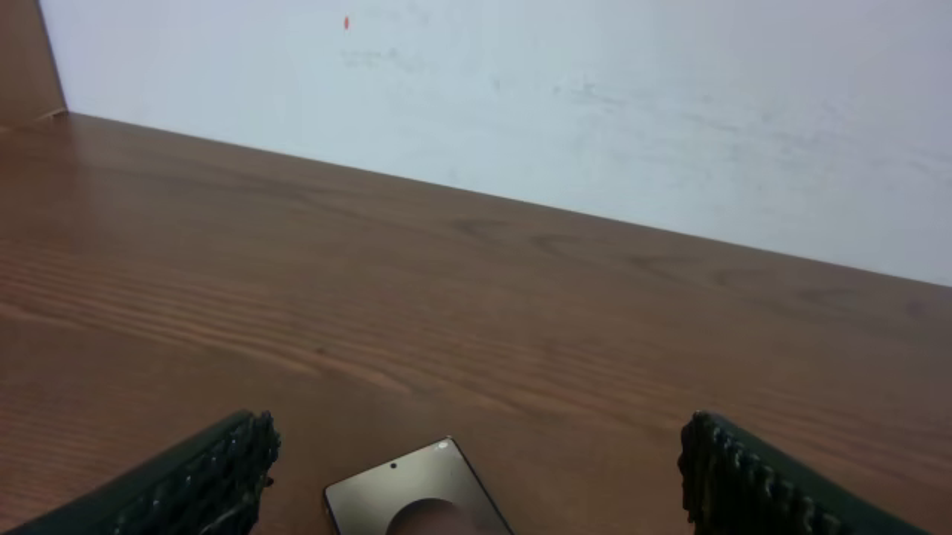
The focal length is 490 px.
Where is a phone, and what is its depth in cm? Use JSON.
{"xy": [414, 497], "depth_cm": 24.5}
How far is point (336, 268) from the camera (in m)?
0.419
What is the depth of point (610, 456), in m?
0.301
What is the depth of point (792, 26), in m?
0.506
